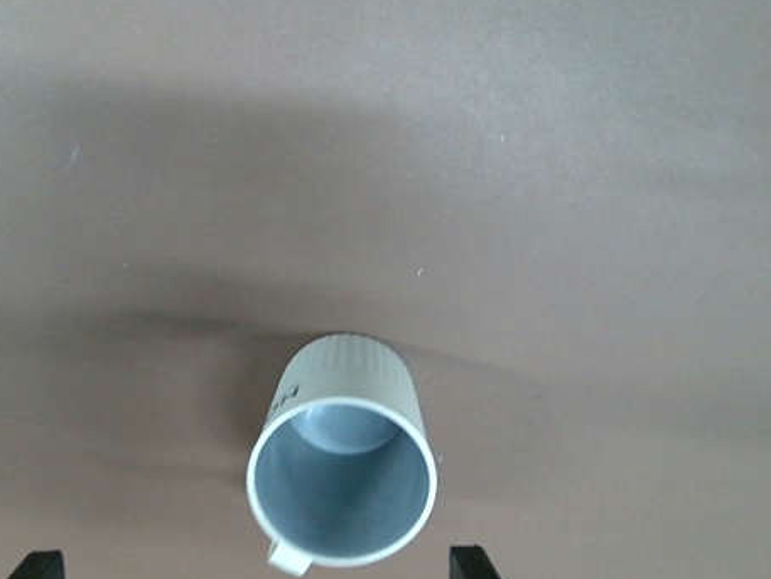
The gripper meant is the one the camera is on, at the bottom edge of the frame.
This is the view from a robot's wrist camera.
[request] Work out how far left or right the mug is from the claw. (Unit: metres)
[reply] 0.034 m right
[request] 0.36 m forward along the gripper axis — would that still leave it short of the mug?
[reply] No
